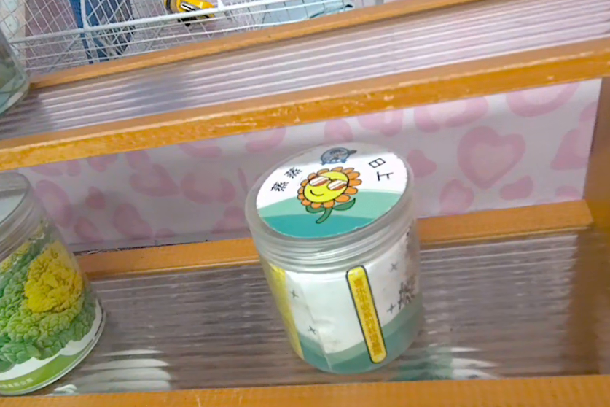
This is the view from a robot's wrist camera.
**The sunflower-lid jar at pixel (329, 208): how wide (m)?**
Close to 0.077 m.

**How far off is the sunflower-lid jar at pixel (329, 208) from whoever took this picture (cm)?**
Close to 22.9 cm.

